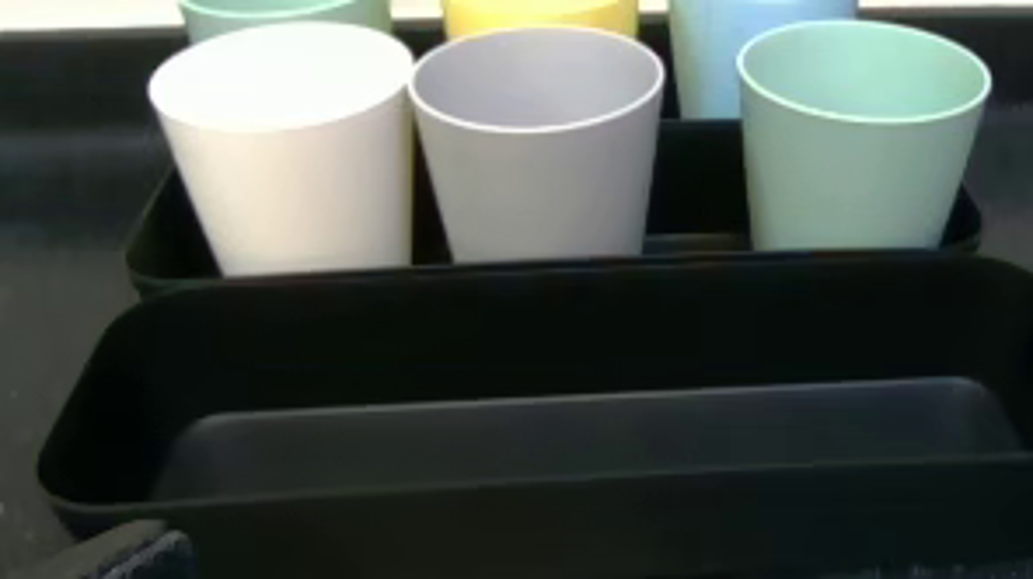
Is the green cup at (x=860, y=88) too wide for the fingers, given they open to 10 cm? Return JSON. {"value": false}
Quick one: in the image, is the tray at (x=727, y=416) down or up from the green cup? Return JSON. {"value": "down"}
